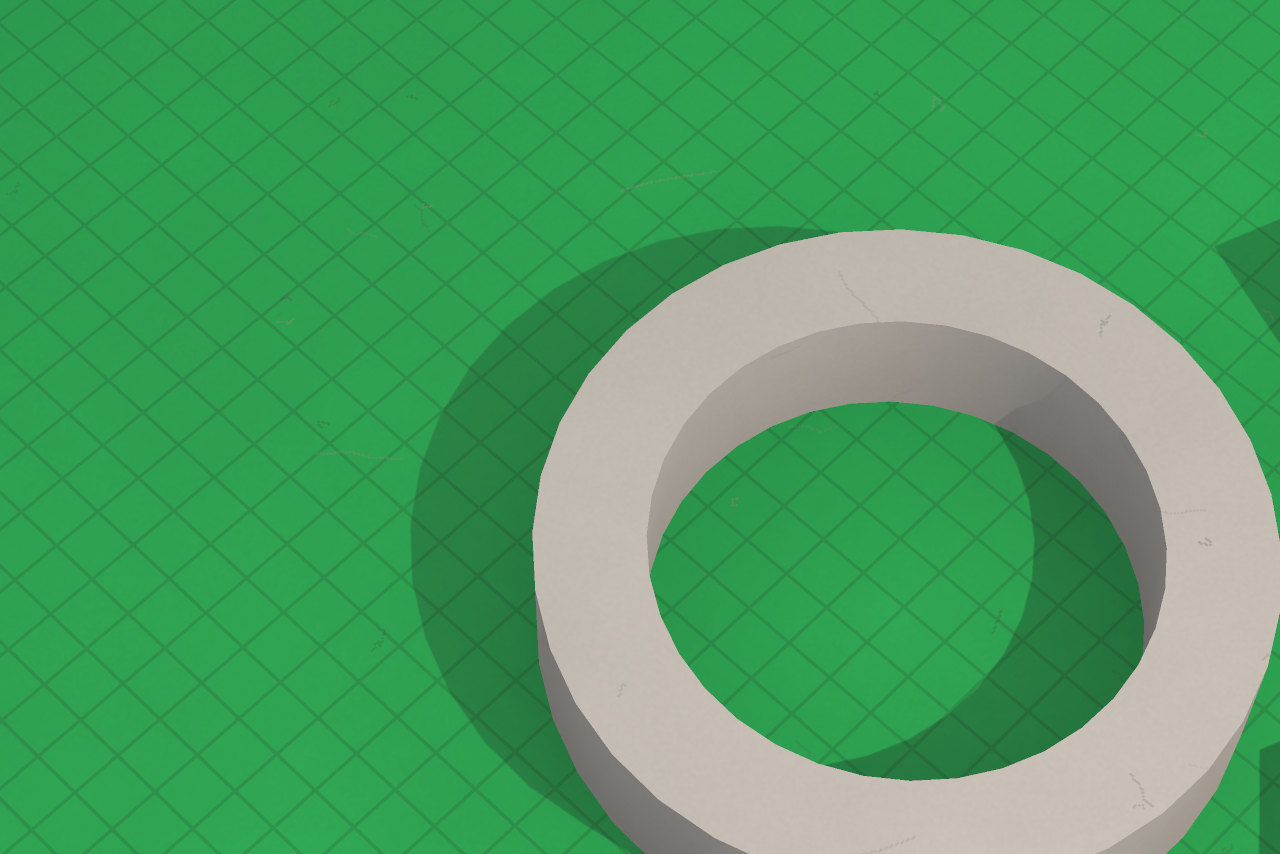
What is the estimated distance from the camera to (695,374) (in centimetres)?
49.4

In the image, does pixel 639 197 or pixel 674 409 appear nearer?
pixel 674 409

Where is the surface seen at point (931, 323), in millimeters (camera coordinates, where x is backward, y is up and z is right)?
(-499, 16, 44)

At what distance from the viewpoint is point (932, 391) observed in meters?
0.516

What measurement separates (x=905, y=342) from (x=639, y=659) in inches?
2.77

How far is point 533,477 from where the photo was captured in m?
0.512

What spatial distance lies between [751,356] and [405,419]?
2.32 inches

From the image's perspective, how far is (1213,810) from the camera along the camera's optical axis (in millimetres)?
485

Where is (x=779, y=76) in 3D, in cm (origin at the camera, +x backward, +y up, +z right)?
(-55.1, 5.9, 2.3)

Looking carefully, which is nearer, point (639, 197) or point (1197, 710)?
point (1197, 710)

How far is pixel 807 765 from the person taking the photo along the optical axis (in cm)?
46.2

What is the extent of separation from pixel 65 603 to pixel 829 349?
123mm

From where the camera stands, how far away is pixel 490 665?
1.628 ft

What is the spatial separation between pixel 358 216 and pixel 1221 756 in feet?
0.550

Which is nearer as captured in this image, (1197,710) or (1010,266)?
(1197,710)

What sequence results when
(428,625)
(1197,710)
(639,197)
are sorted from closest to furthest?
(1197,710)
(428,625)
(639,197)

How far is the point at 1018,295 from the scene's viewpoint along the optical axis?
0.501 m

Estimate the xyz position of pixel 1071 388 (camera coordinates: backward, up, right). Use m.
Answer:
(-0.495, 0.006, 0.065)

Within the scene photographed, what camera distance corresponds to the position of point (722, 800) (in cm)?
45.9

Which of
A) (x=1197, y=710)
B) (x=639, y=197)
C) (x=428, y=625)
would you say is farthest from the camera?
(x=639, y=197)

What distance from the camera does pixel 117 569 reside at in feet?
1.654

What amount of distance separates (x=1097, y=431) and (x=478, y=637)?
0.099 meters

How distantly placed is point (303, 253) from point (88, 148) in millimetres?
42
